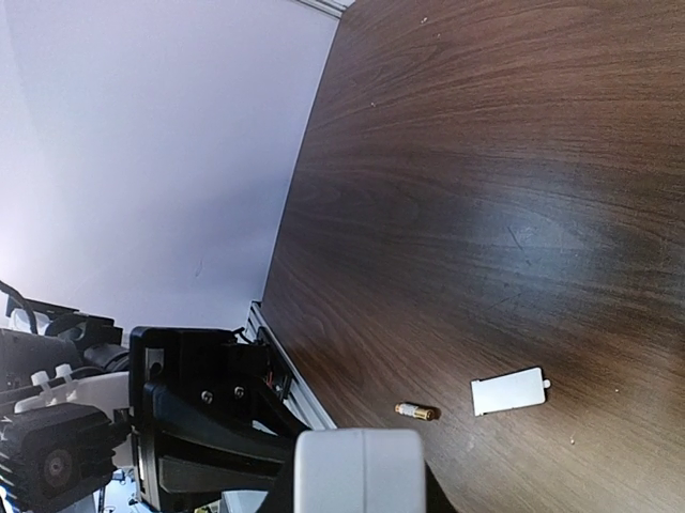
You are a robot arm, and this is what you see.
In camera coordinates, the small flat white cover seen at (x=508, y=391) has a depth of 22.2 cm.
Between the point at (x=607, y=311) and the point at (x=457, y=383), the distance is 13.3 cm.
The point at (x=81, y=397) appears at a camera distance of 12.2 cm.
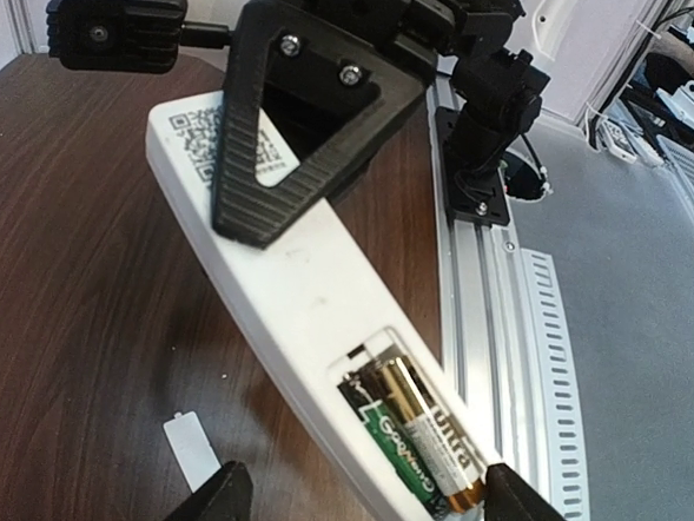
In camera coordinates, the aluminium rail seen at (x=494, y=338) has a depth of 30.7 cm.
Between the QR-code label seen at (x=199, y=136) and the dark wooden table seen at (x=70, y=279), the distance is 25.8 cm.
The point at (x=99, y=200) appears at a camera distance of 32.2 cm.
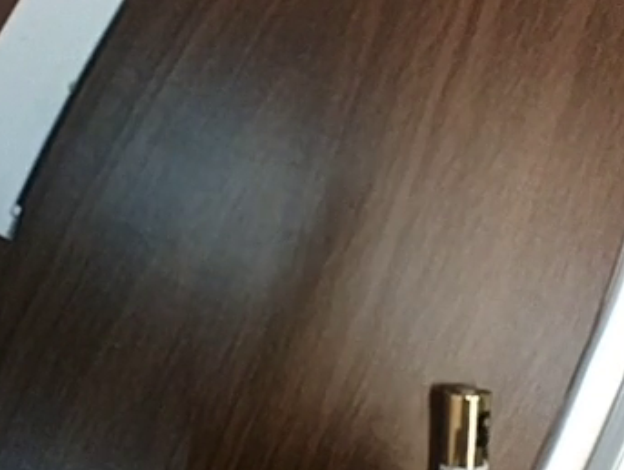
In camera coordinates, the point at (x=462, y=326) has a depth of 12.8 cm.
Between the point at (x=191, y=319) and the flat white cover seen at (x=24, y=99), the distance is 6.2 cm.
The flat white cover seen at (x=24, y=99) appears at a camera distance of 12.4 cm.
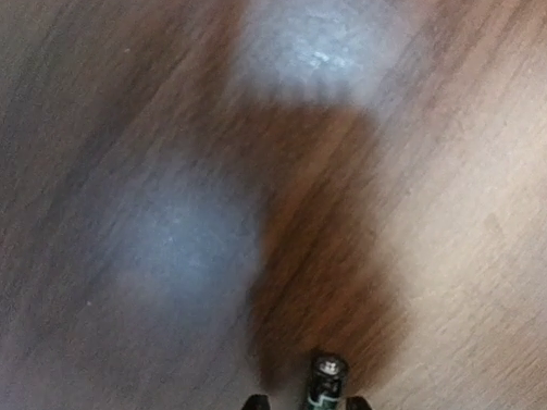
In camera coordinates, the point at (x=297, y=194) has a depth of 8.3 cm.
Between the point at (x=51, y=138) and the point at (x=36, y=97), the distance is 1.3 cm.
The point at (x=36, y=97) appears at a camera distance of 8.4 cm.
